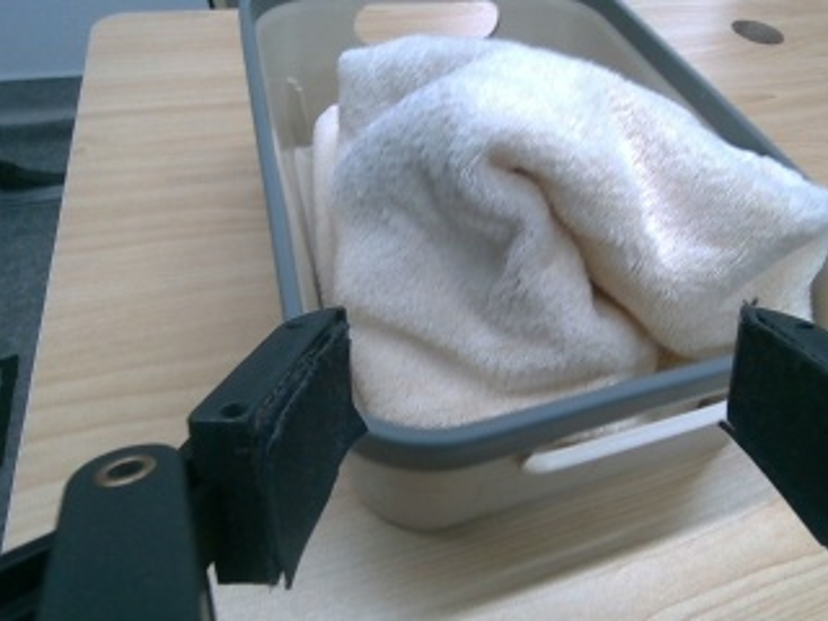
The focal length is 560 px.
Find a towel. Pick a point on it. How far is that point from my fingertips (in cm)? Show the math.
Where the fingertips would meet: at (532, 348), depth ~ 11.4 cm
Towel: at (544, 221), depth ~ 15.5 cm
Ahead = object depth - fingertip depth = 15.5 - 11.4 = 4.1 cm
Right of the fingertips ~ 0.7 cm
Down from the fingertips ~ -3.2 cm
Straight-line distance = sqrt(ahead**2 + right**2 + down**2) = sqrt(4.1**2 + 0.7**2 + (-3.2)**2) = 5.2 cm
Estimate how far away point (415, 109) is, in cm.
15.5
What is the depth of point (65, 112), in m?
1.261
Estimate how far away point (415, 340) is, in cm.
18.4
